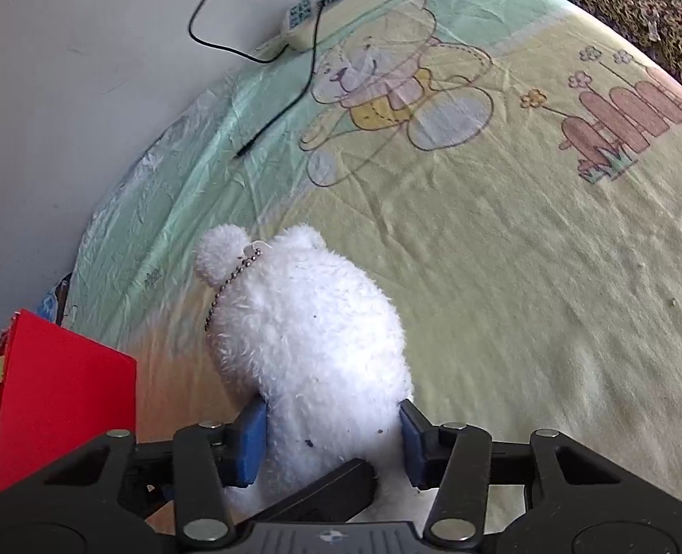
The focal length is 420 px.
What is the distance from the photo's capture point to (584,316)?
6.45 inches

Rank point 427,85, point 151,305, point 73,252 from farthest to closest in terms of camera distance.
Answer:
point 73,252 → point 151,305 → point 427,85

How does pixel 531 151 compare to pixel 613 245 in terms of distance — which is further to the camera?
pixel 531 151

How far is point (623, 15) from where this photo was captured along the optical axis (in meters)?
0.375

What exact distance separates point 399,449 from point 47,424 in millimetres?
276

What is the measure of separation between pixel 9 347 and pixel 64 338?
0.182 feet

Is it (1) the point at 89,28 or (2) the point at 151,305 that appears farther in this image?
(1) the point at 89,28

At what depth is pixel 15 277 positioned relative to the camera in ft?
2.508

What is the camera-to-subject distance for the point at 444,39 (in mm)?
310

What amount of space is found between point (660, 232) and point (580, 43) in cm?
16.0

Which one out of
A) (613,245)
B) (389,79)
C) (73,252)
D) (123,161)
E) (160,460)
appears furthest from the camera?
(73,252)

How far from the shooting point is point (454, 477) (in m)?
0.071

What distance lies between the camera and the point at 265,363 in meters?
0.129

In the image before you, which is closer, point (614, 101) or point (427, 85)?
point (614, 101)

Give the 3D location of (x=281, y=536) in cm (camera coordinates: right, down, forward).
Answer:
(-0.9, 3.8, 5.3)

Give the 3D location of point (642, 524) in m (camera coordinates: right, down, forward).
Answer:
(0.049, 0.038, 0.046)

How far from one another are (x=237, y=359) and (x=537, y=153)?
19.2 centimetres

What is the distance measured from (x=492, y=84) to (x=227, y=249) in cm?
21.3

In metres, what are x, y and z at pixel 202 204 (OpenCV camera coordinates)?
(-0.142, -0.076, 0.417)

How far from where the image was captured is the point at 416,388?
0.197 metres

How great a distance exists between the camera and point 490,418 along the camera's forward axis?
0.169 m

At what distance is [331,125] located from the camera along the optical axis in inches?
13.45

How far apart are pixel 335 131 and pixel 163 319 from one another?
22.5cm
